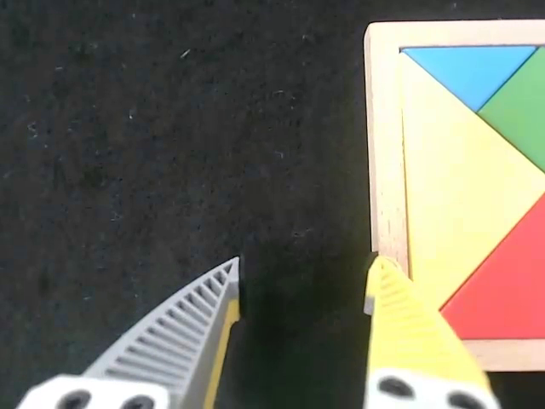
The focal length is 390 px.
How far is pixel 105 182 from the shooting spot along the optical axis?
14.4 cm

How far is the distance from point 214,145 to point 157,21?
5.4cm

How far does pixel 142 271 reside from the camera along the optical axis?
0.140 m

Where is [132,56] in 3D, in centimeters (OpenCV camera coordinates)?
(-5.1, -5.5, 15.0)

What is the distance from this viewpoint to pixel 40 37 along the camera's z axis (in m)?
0.152

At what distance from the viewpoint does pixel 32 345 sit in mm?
138

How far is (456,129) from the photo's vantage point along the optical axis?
13.8 cm

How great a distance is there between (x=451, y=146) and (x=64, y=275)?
0.146m

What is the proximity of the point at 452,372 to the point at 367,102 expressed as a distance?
0.097m

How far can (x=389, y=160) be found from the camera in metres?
0.137

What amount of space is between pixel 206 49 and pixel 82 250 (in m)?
0.088

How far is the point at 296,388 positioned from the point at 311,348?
1.4 cm

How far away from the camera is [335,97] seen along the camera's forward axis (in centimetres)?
14.6

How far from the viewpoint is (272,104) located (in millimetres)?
146

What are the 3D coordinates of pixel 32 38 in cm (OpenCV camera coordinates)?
(-9.1, -6.3, 15.2)

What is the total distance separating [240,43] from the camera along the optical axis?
150 mm

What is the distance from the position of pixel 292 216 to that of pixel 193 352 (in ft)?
0.220

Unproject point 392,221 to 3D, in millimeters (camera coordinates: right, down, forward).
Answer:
(45, 7, 135)
